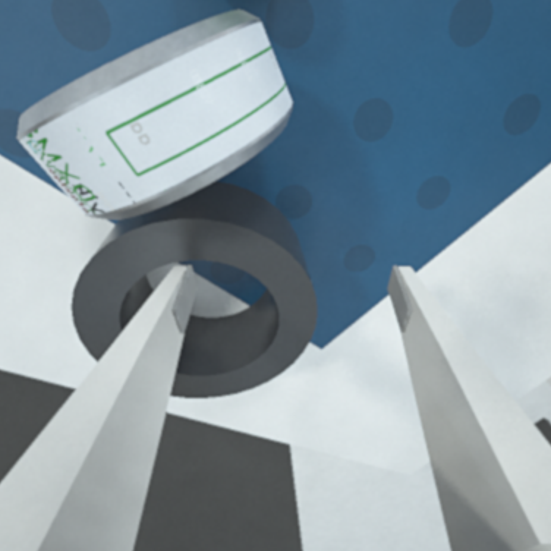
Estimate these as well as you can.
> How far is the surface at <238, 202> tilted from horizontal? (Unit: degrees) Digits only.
90
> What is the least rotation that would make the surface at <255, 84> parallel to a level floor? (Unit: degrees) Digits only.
51
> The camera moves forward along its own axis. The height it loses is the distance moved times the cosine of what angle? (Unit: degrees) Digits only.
35
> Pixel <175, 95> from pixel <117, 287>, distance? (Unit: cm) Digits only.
10
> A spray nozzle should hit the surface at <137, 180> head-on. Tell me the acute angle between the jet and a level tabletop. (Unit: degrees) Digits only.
81
